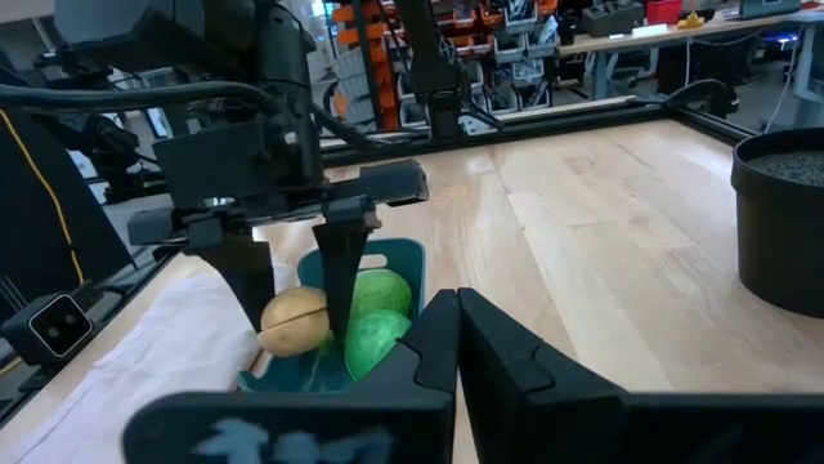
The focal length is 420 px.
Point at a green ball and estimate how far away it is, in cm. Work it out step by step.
Location: (379, 328)
Edges: (345, 361), (394, 312)
Span in pixels = √((394 - 345)² + (361 - 312)²) = 69 px
Physical span ≈ 4.5 cm
Distance = focal length × physical span / span in pixels = 420 × 4.5 / 69 = 27.4 cm
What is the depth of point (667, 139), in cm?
59.9
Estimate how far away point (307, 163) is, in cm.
23.7
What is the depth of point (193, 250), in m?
0.250
